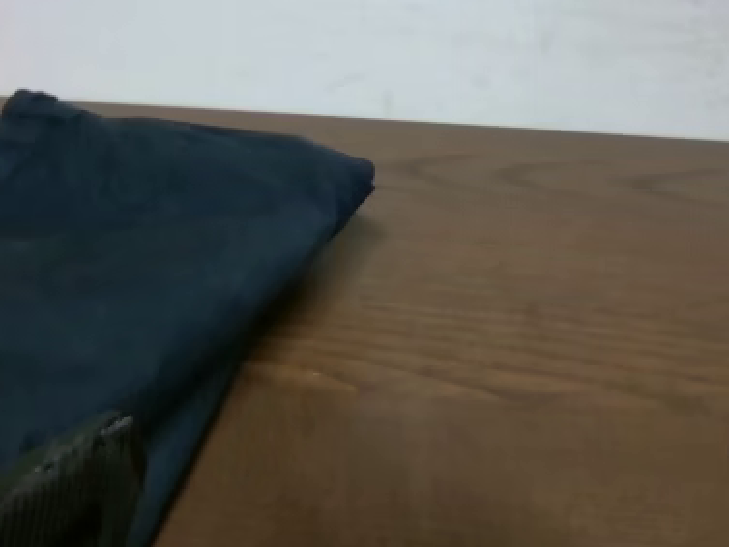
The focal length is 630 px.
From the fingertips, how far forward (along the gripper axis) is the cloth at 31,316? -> 12.9 centimeters
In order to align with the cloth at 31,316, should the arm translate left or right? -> left
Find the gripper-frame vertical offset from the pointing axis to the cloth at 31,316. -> down: 6.8 centimeters
